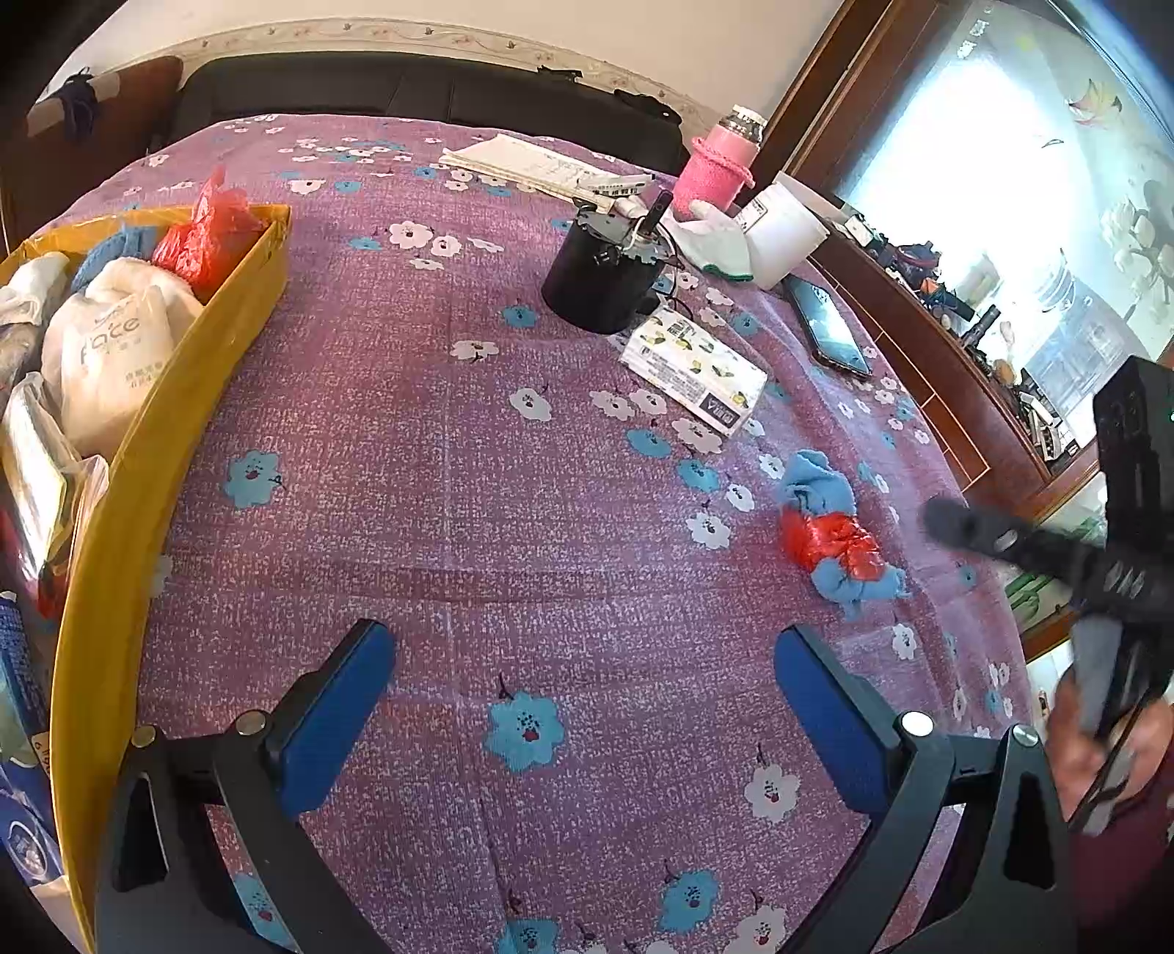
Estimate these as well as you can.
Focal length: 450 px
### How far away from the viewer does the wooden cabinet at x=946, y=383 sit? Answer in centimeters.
71.5 centimeters

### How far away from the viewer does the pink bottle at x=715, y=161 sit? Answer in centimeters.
43.4 centimeters

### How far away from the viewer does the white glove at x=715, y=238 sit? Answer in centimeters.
37.0 centimeters

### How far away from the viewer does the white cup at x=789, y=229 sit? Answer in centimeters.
36.1 centimeters

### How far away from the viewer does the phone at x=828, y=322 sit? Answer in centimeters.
41.0 centimeters

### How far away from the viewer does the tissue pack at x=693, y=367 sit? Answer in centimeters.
21.2 centimeters

